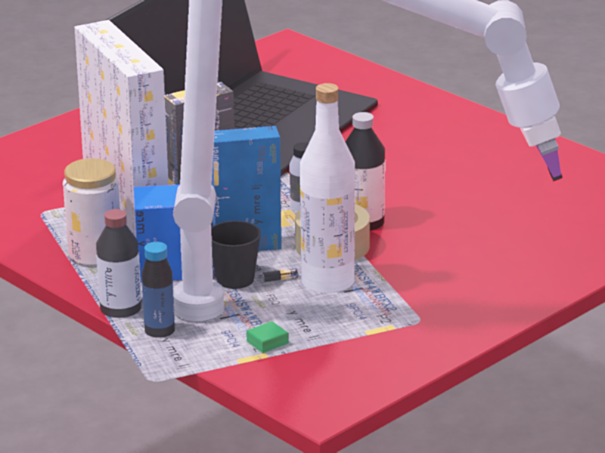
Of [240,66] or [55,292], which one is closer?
[55,292]

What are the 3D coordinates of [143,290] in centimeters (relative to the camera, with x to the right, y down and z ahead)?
(-21.6, 8.7, 285.2)

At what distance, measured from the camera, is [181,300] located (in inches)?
114.18

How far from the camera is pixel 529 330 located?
2.892m

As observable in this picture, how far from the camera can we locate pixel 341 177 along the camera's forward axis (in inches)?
114.13

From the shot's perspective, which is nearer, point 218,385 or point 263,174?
point 218,385

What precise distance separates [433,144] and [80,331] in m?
1.217

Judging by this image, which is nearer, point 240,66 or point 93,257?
point 93,257

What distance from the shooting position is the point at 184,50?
3460 mm

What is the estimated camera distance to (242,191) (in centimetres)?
303.8

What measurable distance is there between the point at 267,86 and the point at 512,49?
0.926 m

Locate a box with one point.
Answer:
[249,180]

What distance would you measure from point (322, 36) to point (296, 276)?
2.775 meters

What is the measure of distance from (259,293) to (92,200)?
0.897 feet

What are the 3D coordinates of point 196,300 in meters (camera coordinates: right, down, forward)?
(-0.146, 0.103, 2.894)

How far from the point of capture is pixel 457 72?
5.499 meters

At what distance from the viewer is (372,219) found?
3135mm

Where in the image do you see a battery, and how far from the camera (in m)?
(280, 275), 3.004 m

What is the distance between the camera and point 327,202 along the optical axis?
291.2cm
